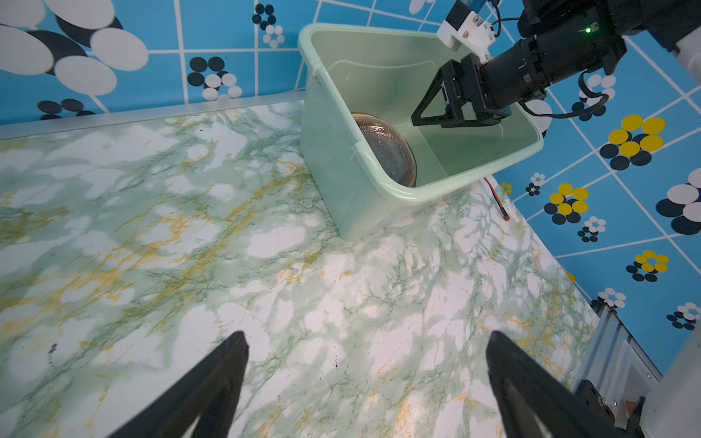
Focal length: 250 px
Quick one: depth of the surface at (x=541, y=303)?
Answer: Along the camera's viewing axis, the surface at (x=541, y=303) is 51.7 centimeters out.
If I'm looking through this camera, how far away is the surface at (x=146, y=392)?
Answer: The surface at (x=146, y=392) is at a depth of 25.1 centimeters.
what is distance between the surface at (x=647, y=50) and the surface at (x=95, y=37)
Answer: Between the surface at (x=647, y=50) and the surface at (x=95, y=37), the distance is 84.7 centimeters.
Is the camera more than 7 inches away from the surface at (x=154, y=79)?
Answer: Yep.
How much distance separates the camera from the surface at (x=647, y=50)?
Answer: The depth of the surface at (x=647, y=50) is 42.9 centimeters.
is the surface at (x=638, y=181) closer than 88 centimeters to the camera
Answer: Yep.
